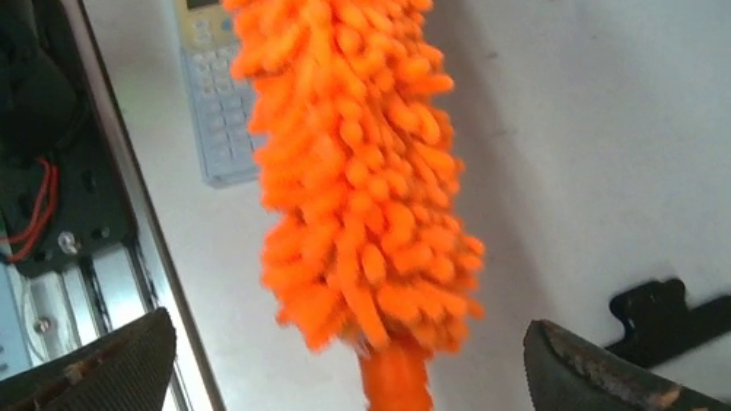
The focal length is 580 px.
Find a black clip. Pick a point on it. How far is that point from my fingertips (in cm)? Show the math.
Where the fingertips would meet: at (349, 328), depth: about 14.9 cm
Black clip: at (664, 328), depth: about 31.2 cm
Ahead = object depth - fingertip depth = 31.2 - 14.9 = 16.3 cm
Right of the fingertips: about 16.9 cm
Down from the fingertips: about 1.9 cm
Distance = sqrt(ahead^2 + right^2 + down^2) = sqrt(16.3^2 + 16.9^2 + 1.9^2) = 23.6 cm
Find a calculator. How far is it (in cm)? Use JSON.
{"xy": [219, 98], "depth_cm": 35.3}
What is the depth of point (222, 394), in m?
0.319
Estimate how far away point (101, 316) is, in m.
0.338
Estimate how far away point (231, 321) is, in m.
0.331
